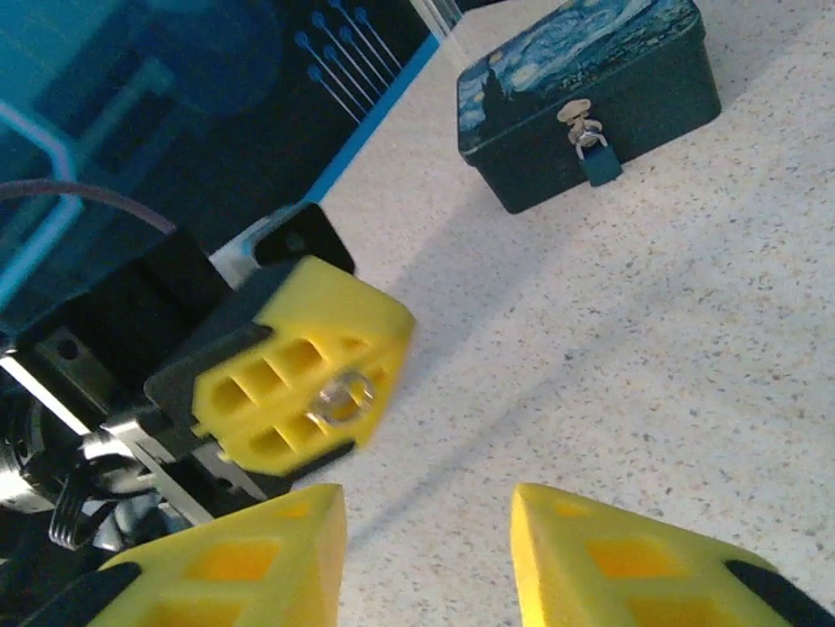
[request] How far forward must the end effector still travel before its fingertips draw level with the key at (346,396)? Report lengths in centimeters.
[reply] About 5.1 cm
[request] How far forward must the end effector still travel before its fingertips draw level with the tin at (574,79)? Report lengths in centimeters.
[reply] About 31.6 cm
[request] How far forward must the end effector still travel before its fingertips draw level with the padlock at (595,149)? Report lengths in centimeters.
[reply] About 31.7 cm
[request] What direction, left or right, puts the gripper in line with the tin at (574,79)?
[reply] Right
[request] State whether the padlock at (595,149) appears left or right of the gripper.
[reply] Right
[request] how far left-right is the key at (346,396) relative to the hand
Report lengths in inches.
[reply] Left: 0.9 in
